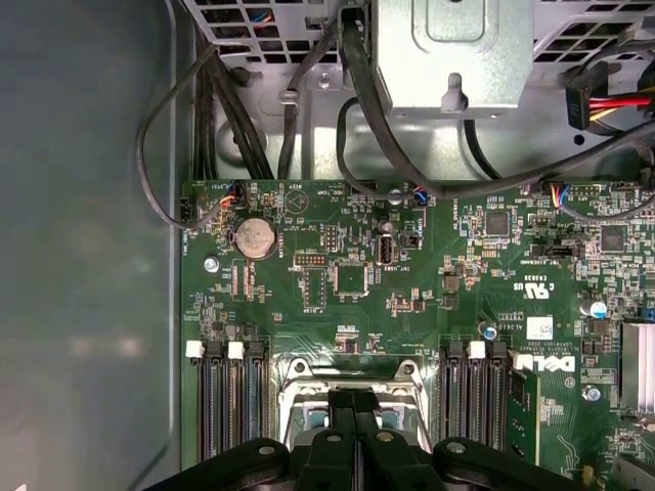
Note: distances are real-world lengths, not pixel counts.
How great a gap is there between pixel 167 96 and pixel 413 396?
7.27 inches

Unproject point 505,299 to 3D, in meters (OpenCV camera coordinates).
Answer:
(0.090, 0.025, 0.205)

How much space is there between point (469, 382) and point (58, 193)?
19.3cm

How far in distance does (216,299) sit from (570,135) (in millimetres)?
208

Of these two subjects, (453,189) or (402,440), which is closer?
(402,440)

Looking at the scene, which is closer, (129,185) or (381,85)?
(381,85)

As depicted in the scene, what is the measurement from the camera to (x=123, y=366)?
16.1 centimetres

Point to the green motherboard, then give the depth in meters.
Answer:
(408, 297), 0.207 meters

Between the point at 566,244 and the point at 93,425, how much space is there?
0.731ft

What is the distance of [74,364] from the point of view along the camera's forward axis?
132 millimetres

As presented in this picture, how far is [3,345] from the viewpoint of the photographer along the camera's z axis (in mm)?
104

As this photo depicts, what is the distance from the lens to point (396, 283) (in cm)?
20.7

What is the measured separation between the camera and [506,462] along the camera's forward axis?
97mm

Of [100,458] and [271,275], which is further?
[271,275]

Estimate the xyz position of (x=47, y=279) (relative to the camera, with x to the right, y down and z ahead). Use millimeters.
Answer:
(-84, 9, 120)

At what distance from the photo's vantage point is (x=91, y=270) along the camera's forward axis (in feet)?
0.46

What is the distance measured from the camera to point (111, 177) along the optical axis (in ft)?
0.50

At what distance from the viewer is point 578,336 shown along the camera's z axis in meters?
0.20
